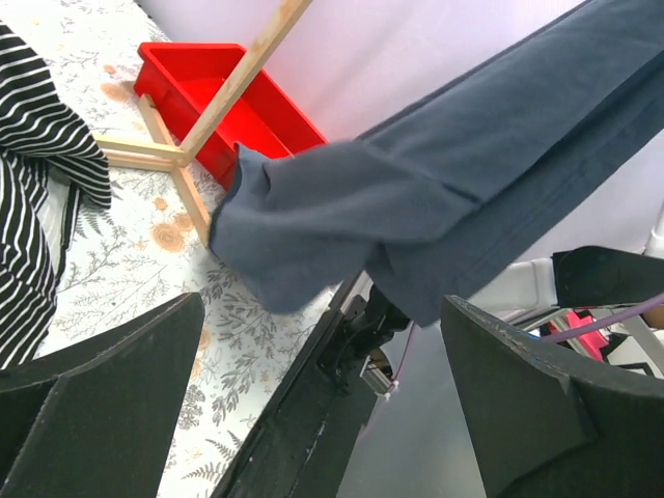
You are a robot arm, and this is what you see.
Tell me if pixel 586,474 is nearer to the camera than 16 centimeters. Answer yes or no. yes
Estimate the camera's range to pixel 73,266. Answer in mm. ~424 millimeters
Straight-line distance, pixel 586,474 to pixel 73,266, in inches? ~18.5 inches
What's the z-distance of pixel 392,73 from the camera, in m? ~0.763 meters
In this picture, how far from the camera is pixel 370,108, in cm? ~80.3 centimeters
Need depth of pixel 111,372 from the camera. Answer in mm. ~91 millimeters
